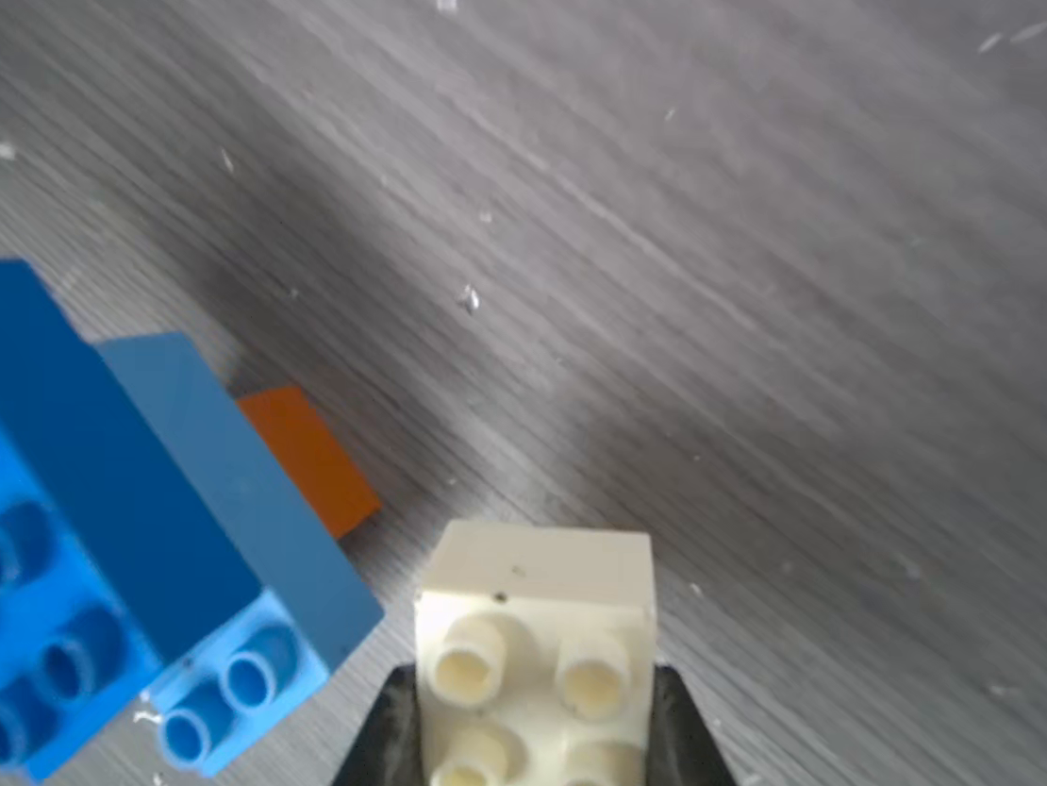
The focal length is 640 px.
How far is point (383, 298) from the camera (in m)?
0.129
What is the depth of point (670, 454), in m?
0.119
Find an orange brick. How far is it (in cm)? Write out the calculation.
Position in the image: (289, 425)
Endpoints: (264, 391), (359, 522)
Span in pixels = sqrt((359 - 264)^2 + (522 - 391)^2) = 162 px
True span ≈ 3.1 cm
Depth = focal length * true span / span in pixels = 640 * 3.1 / 162 = 12.2 cm
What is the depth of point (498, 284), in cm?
12.4
